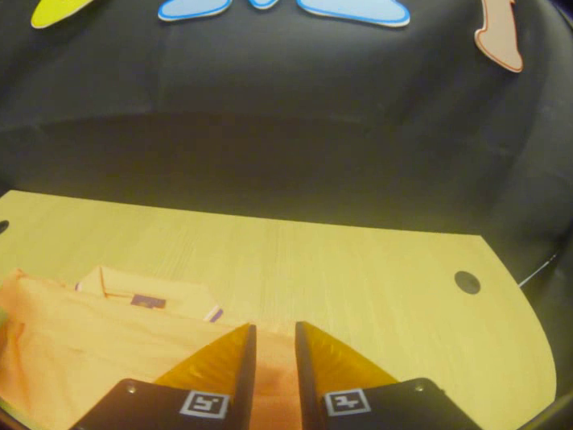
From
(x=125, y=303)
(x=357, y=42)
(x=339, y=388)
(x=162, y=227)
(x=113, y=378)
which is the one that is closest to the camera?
(x=339, y=388)

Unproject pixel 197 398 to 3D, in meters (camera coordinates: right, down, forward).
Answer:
(-0.028, 0.069, 0.060)

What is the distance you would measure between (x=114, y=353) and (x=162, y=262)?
14.8cm

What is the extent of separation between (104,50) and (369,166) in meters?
0.475

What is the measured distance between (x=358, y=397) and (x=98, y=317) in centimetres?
26.0

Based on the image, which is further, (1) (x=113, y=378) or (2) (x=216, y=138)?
(2) (x=216, y=138)

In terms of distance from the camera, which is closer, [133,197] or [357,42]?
[357,42]

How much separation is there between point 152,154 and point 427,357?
0.480m

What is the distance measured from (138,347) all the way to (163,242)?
17.6 centimetres

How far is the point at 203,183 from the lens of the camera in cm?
37.7

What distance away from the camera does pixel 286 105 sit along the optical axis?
318 millimetres

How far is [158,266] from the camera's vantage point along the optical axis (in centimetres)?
28.6

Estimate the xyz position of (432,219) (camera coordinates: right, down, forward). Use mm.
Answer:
(273, 9, 427)

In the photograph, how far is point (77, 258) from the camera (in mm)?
263

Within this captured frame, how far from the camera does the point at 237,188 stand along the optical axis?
38.5cm

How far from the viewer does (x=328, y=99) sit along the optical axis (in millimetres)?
313

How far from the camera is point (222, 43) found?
0.263m

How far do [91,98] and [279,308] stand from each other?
17.70 inches

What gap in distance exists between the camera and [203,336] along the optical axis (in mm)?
212

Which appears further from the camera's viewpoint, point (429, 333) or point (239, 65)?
point (239, 65)

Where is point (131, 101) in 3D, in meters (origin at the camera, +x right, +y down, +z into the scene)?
(-0.228, -0.194, 0.297)

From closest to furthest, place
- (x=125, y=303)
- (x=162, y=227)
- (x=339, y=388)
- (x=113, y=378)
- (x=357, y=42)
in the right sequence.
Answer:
(x=339, y=388) < (x=113, y=378) < (x=125, y=303) < (x=357, y=42) < (x=162, y=227)

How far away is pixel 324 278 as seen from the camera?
31.0 centimetres
